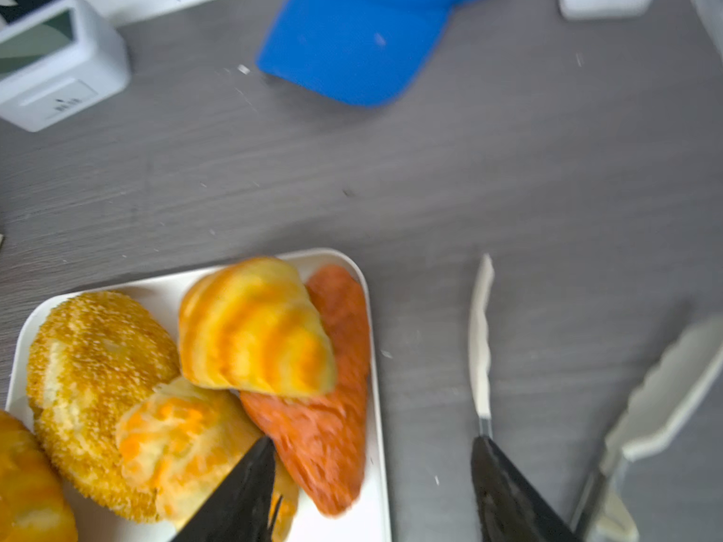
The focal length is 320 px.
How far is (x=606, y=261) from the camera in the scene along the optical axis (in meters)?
0.210

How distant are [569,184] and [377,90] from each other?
16.6 centimetres

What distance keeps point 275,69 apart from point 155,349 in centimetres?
23.2

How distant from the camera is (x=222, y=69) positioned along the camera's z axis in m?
0.331

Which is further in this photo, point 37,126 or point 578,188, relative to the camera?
point 37,126

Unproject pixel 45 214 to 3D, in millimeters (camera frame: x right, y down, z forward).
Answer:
(-316, -54, 333)

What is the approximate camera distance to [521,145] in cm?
24.2

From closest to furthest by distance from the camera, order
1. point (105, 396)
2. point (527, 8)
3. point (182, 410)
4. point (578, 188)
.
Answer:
1. point (182, 410)
2. point (105, 396)
3. point (578, 188)
4. point (527, 8)

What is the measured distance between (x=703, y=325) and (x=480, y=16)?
28.0 cm

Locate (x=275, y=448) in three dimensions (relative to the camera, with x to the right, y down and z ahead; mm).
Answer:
(-52, 103, 198)

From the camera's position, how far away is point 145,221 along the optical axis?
304mm

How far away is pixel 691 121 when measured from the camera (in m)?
0.219

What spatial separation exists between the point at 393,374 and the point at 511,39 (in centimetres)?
27.8

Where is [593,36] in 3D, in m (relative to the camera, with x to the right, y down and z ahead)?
(0.190, -0.179, 0.250)

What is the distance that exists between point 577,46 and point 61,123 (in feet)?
1.682

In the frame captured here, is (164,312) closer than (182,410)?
No

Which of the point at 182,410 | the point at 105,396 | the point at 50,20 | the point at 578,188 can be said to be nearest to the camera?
the point at 182,410

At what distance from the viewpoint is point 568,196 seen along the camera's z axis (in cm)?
22.6

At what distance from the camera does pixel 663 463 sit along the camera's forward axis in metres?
0.178

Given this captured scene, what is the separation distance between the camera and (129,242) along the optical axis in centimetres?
30.2

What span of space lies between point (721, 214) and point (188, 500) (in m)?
0.364

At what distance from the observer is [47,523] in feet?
0.606
